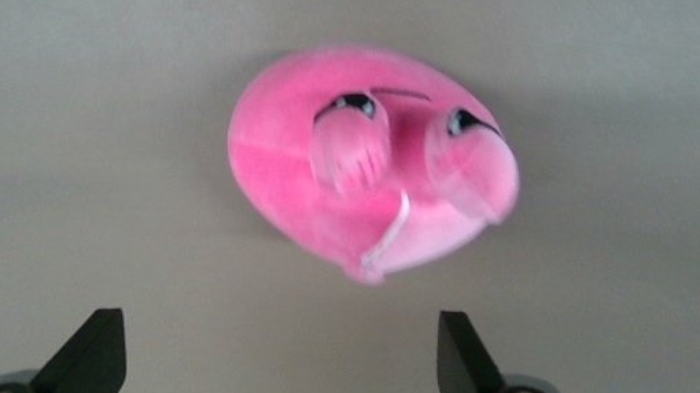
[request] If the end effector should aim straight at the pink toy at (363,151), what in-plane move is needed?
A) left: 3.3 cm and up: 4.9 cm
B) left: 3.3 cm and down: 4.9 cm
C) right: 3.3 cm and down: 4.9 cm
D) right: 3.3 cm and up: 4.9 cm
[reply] D
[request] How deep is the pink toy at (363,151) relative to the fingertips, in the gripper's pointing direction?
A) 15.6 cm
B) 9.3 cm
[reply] B
